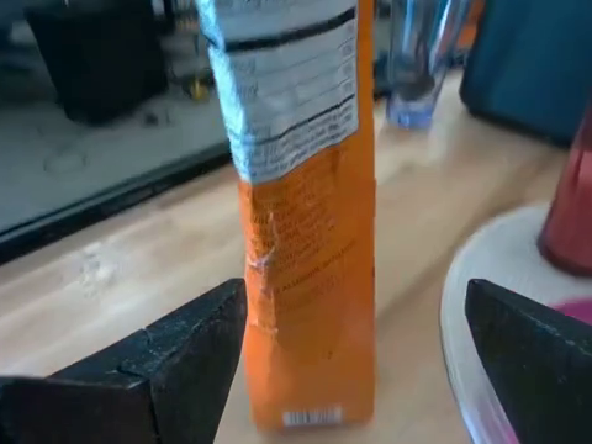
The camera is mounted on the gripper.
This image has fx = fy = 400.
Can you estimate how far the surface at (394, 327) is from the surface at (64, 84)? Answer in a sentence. Taking depth into account, the surface at (64, 84) and the surface at (394, 327) are 241.3cm apart.
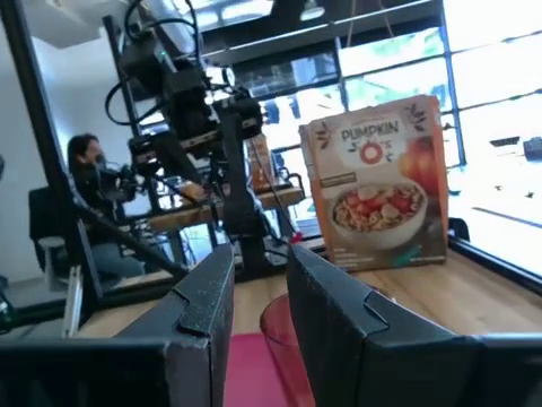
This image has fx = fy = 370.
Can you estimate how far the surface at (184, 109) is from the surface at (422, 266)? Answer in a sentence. Taking depth into account, the surface at (422, 266) and the surface at (184, 109) are 46.9cm apart.
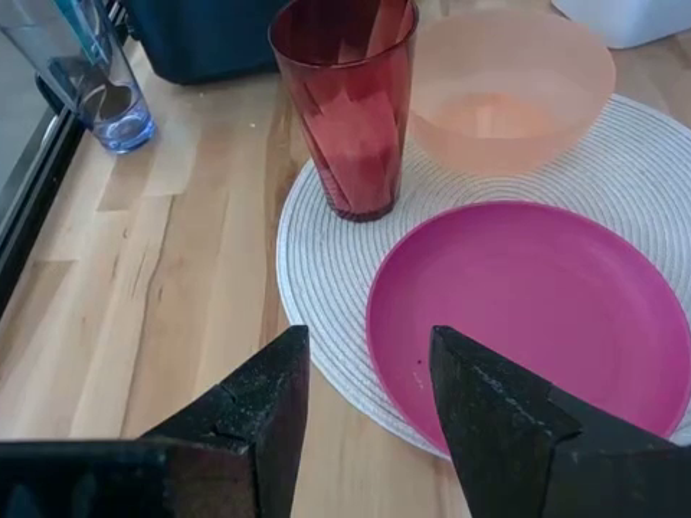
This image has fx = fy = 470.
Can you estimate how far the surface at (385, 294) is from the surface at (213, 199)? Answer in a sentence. Taking depth into account, the surface at (213, 199) and the surface at (385, 294) are 19.6cm apart.
